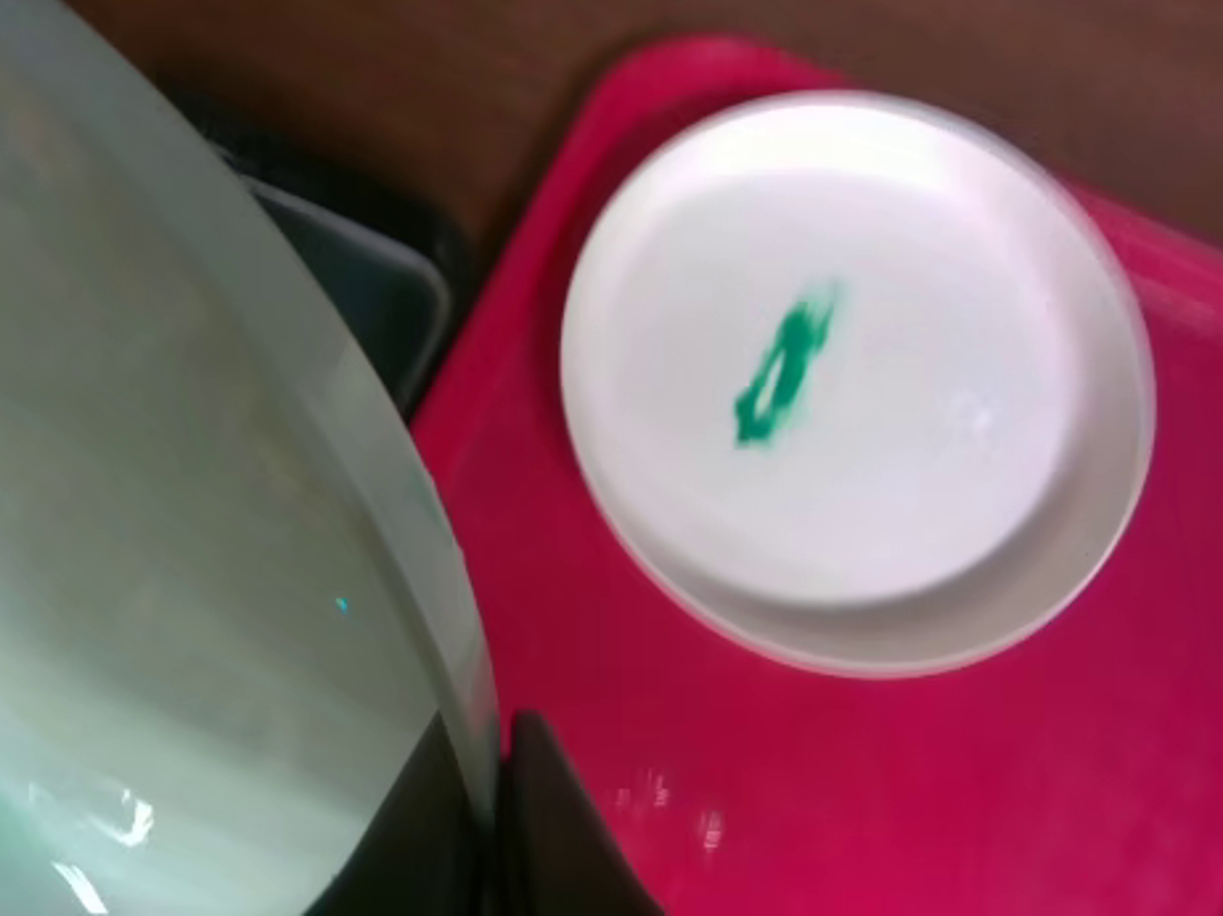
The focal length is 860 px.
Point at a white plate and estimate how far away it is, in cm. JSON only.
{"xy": [856, 371], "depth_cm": 29.1}
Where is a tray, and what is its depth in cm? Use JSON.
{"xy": [1097, 774], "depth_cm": 26.8}
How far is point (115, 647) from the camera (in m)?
0.12
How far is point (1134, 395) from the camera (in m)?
0.28
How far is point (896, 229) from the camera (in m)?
0.30
